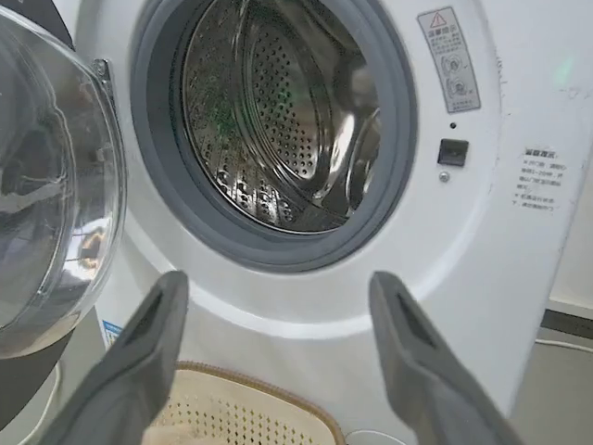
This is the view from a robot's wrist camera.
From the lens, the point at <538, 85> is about 13.4 inches away.
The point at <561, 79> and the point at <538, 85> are 0.5 inches apart.
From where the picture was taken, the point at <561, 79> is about 13.1 inches away.
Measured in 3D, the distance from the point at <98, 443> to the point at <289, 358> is 20.1 inches.
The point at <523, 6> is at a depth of 12.9 inches.
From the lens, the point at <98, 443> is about 2.6 inches away.
